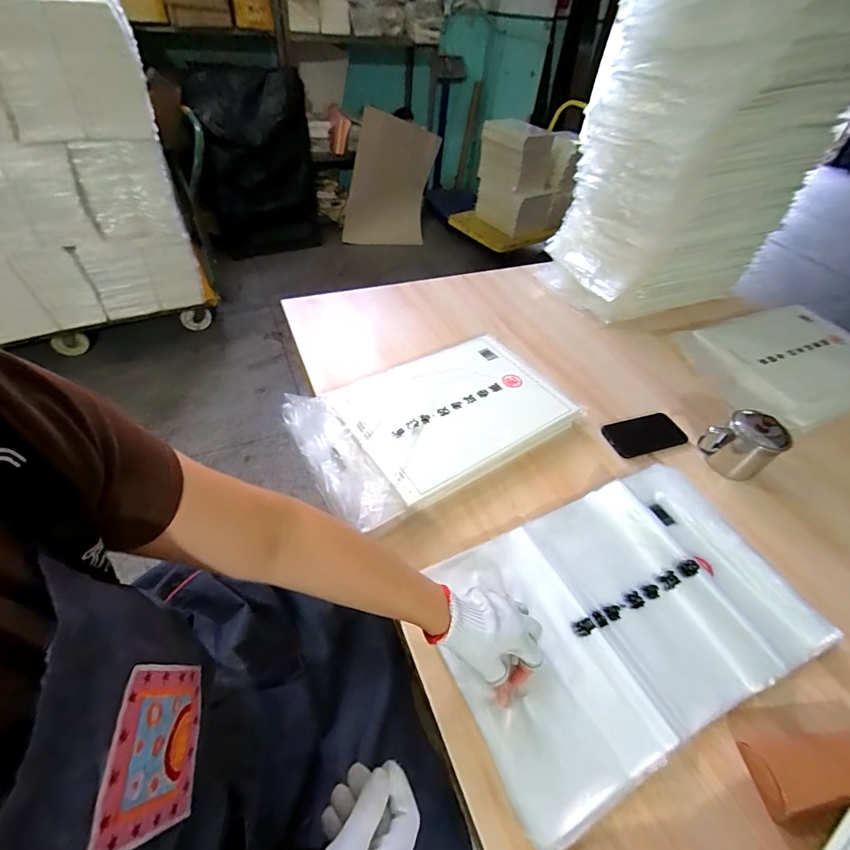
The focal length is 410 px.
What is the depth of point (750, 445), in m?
0.66
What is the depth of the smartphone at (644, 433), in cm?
76.3
